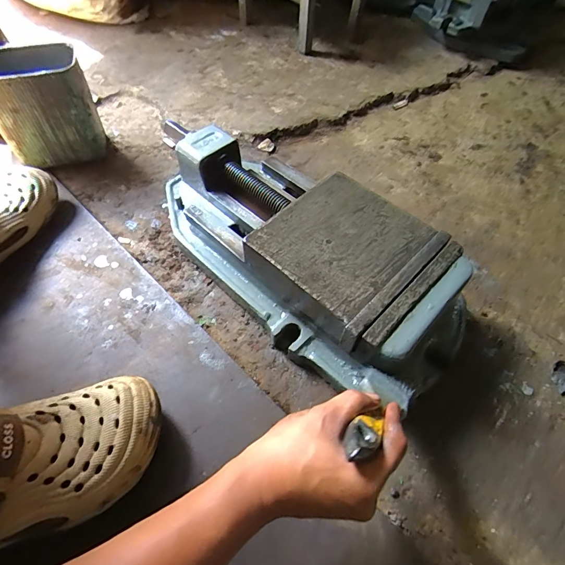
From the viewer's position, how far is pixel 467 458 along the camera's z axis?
40.9 cm

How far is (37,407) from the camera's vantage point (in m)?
0.36

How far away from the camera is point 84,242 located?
563mm

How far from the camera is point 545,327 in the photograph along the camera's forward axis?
510mm

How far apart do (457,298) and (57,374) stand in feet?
1.69

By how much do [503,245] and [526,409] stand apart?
263 mm

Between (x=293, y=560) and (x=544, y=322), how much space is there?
1.474 feet

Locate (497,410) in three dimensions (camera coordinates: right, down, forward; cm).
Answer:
(26.2, 15.7, 44.3)

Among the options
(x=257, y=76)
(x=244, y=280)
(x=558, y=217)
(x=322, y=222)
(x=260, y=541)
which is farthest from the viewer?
(x=257, y=76)

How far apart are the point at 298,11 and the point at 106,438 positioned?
42.01 inches

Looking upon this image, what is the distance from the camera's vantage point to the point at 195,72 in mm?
877

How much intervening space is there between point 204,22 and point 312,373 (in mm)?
1054

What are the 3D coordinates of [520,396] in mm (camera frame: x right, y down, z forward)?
(296, 142, 452)

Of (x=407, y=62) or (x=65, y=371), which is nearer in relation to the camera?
(x=65, y=371)

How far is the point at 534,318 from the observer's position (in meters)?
0.52

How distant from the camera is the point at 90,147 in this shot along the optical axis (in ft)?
2.17

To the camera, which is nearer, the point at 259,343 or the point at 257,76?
the point at 259,343

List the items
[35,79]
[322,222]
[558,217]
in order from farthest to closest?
[558,217], [35,79], [322,222]

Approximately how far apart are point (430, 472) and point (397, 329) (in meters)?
0.17

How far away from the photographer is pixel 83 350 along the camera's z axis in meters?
0.46

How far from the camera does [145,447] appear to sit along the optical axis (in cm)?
35.4

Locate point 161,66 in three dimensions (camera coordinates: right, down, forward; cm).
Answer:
(-30.8, -54.9, 92.5)

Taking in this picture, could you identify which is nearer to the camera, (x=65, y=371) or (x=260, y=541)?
(x=260, y=541)
